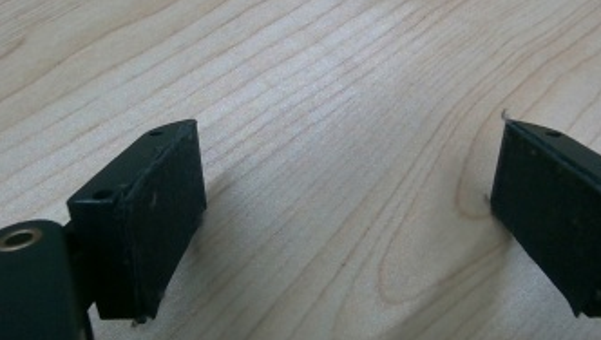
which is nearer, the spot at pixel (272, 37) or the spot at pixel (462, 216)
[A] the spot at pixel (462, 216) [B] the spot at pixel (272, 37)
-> A
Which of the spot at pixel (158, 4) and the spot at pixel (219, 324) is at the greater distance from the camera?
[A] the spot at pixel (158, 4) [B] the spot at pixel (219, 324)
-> A
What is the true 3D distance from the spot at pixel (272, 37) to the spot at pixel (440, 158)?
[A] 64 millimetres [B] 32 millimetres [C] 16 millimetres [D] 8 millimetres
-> A
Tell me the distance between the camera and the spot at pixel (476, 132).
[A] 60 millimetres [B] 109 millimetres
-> B
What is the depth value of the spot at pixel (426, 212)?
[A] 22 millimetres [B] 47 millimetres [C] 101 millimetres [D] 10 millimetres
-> C
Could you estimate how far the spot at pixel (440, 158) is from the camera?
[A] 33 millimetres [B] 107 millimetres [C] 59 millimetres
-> B
